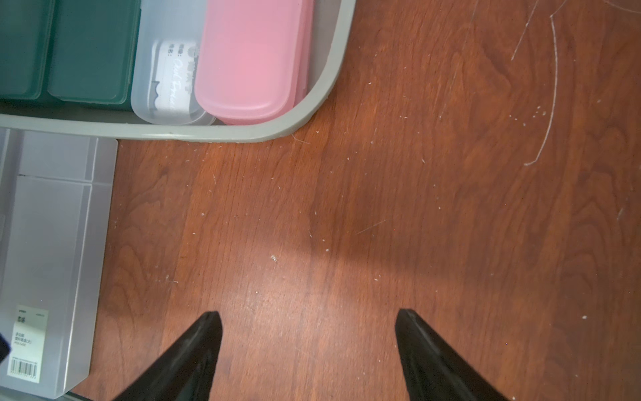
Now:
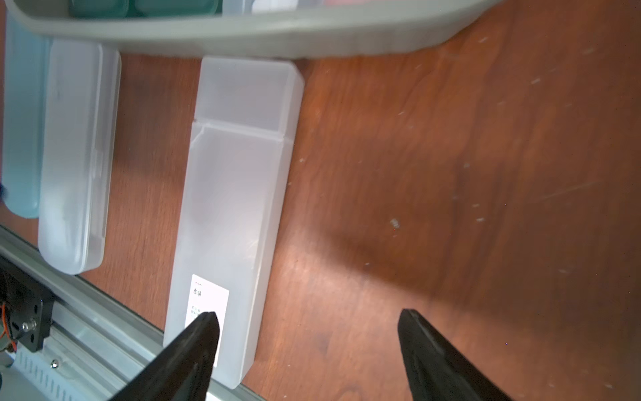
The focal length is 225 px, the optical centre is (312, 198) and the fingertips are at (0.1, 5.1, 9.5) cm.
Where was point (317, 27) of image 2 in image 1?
[188, 138]
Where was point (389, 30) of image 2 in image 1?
[237, 139]
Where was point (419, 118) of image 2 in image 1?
[284, 181]
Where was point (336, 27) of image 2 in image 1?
[200, 138]
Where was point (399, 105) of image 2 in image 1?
[271, 172]
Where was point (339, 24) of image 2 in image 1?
[201, 137]
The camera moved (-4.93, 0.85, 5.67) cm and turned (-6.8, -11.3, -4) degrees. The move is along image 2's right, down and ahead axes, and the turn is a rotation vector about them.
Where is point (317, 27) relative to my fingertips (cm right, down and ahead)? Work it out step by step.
In image 1: (188, 138)
Lens distortion: small
With the camera's turn undone = (188, 138) rotated by (6.8, 11.3, 4) degrees = (242, 108)
Parallax in y = 108 - 27 = 81 px
Pixels from centre = 108 - 198 = -90 px
Depth = (focal length * move down - pixels from centre * move ahead) / parallax = (225 * 0.85 - (-90) * 5.67) / 81 = (191.25 - (-510.3)) / 81 = 701.55 / 81 = 8.7 cm
Right of the camera ~ 0.2 cm
Down from the camera ~ -6.1 cm
From the fingertips = (right, down, depth) - fingertips = (0.2, -6.1, 8.7) - (0.1, 5.1, 9.5) = (0.1, -11.2, -0.8) cm
Between the fingers? no
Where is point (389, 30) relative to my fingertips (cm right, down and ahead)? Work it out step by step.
In image 1: (237, 139)
Lens distortion: small
With the camera's turn undone = (237, 139) rotated by (6.8, 11.3, 4) degrees = (287, 109)
Parallax in x = 287 - 389 = -102 px
Pixels from centre = 287 - 312 = -25 px
Depth = (focal length * move right - pixels from centre * move ahead) / parallax = (225 * (-4.93) - (-25) * 5.67) / (-102) = (-1109.25 - (-141.75)) / (-102) = -967.5 / (-102) = 9.5 cm
Right of the camera ~ 3.3 cm
Down from the camera ~ -6.6 cm
From the fingertips = (right, down, depth) - fingertips = (3.3, -6.6, 9.5) - (0.1, 5.1, 9.5) = (3.2, -11.7, 0.0) cm
Between the fingers? no
